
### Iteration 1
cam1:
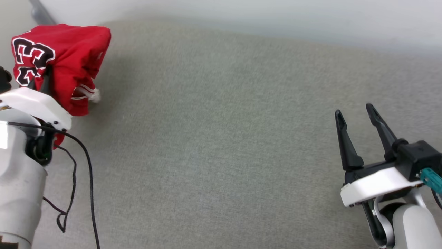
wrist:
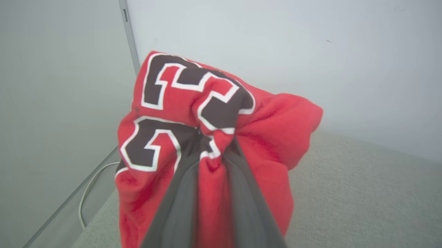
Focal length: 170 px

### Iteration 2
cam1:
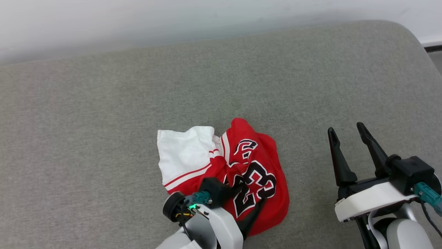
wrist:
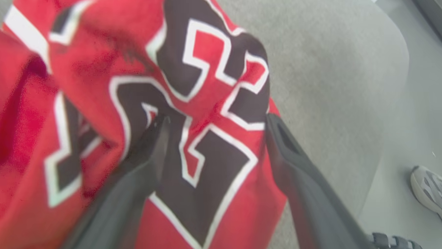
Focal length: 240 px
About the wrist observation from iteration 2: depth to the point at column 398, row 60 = 0.30 m.
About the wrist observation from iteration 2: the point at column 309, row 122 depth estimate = 0.20 m.
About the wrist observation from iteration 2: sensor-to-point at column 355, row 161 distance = 0.21 m.
